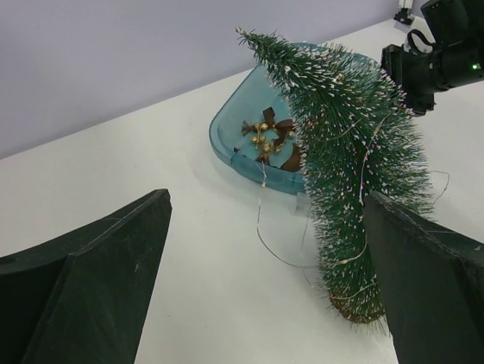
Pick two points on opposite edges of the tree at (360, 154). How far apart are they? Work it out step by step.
Real size ≈ 9.1 cm
Opposite edges: (303, 175), (418, 135)
Size in pixels = √((418 − 303)² + (175 − 135)²) = 122 px
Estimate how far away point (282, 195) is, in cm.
57.3
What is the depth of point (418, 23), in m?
0.492
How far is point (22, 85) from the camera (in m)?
0.597
